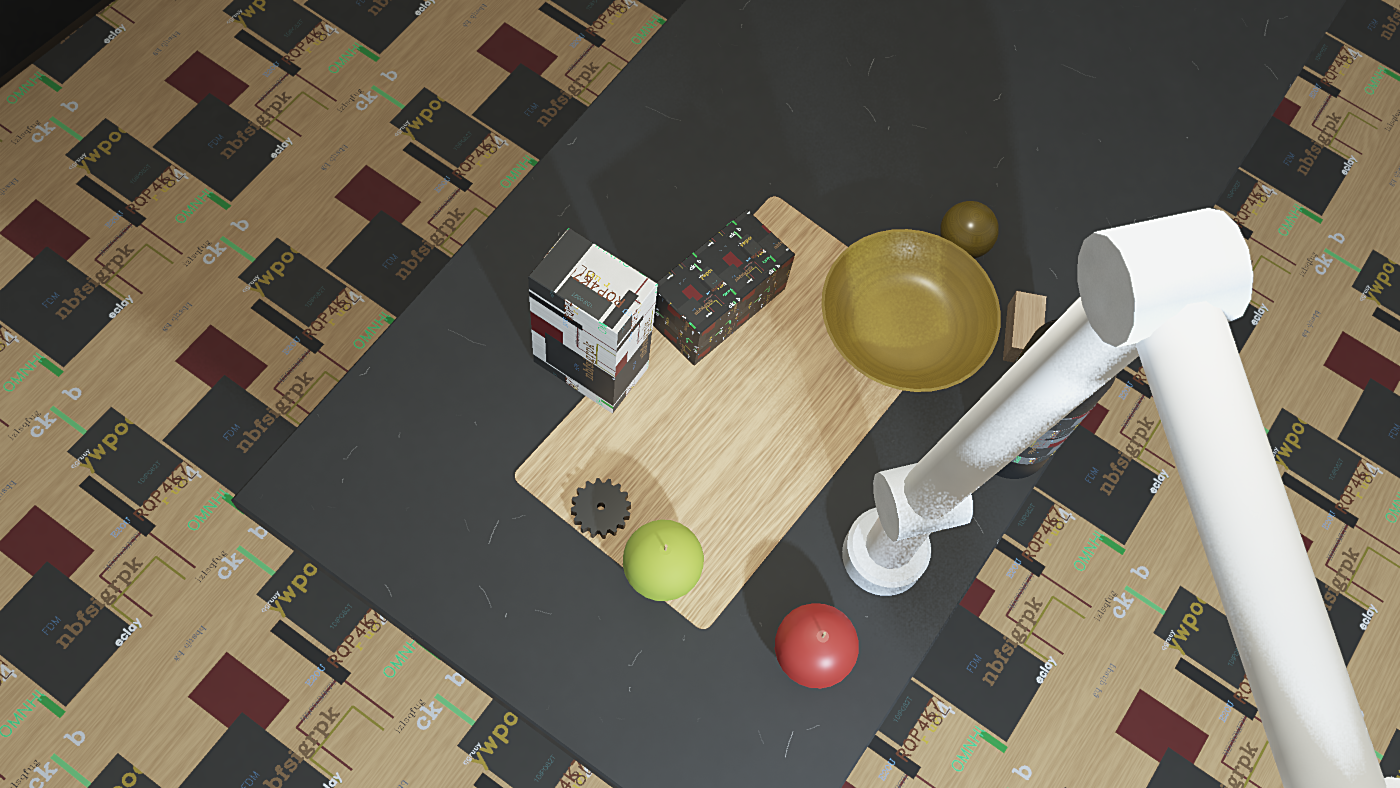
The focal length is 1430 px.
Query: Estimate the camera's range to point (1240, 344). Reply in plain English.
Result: 2.12 m, roughly.
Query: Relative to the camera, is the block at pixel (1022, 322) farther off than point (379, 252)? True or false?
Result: false
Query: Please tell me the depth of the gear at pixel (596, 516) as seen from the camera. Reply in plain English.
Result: Approximately 1.27 m.
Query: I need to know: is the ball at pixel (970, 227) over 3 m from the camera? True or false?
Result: false
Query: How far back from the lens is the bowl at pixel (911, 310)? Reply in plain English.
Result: That's 1.39 m.
